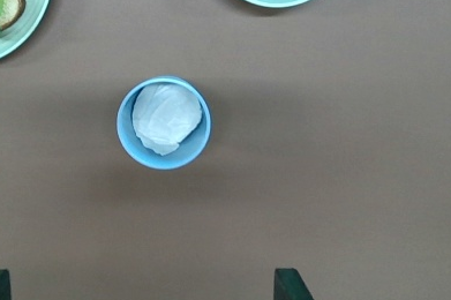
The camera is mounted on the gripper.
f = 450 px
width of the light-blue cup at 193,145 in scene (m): 0.084
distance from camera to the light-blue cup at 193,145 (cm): 41.1
